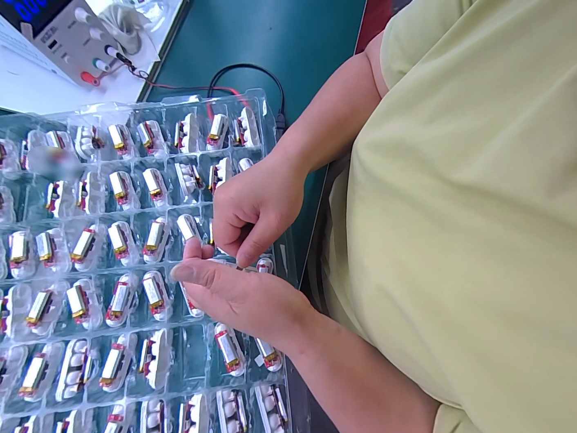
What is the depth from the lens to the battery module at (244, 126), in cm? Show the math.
Edges: (244, 106), (250, 146)
True size across the view ~ 5.8 cm
Size in the image = sqrt((250 - 244)**2 + (146 - 106)**2) = 40 px
Focal length ~ 260 px
Depth = focal length * true size / size in the image = 260 * 5.8 / 40 = 37.7 cm
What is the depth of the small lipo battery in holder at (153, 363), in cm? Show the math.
Edges: (164, 328), (153, 389)
True size across the view ~ 7.1 cm
Size in the image = sqrt((164 - 153)**2 + (389 - 328)**2) = 62 px
Depth = focal length * true size / size in the image = 260 * 7.1 / 62 = 29.8 cm
